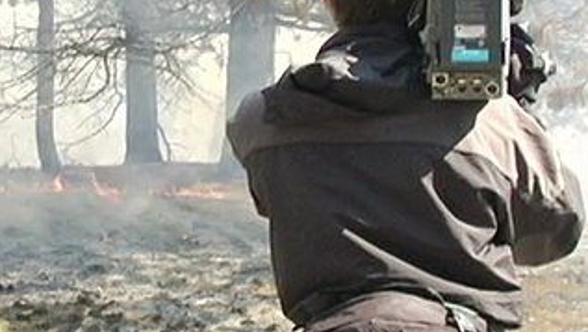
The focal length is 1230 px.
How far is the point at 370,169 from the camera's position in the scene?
1.95 metres

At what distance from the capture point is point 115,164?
10.0m

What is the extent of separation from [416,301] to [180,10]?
6353mm

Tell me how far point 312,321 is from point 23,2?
7.45 meters

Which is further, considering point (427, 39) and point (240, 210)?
point (240, 210)

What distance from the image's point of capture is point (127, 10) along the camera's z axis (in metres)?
8.29

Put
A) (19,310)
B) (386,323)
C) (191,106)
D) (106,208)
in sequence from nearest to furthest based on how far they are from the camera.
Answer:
(386,323)
(19,310)
(106,208)
(191,106)

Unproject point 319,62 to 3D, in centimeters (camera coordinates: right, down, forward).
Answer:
(4, -17, 196)

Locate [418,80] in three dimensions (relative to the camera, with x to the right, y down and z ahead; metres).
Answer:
(0.20, -0.14, 1.97)

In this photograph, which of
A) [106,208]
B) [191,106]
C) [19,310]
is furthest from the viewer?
[191,106]

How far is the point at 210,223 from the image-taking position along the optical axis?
26.8 ft

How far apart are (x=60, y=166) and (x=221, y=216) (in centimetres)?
192

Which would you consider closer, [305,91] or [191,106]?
[305,91]

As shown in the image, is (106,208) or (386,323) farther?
(106,208)

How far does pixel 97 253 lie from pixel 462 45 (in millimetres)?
5663

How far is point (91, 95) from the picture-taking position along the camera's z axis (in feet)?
27.6

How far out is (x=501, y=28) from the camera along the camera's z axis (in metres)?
1.89

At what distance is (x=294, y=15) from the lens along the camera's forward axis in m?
7.85

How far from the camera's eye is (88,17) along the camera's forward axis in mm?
8444

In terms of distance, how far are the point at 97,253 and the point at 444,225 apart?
557cm

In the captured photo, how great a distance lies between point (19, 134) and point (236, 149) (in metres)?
7.52

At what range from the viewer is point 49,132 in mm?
9410

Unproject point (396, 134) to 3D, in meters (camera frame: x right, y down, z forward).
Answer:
(0.16, -0.05, 1.95)
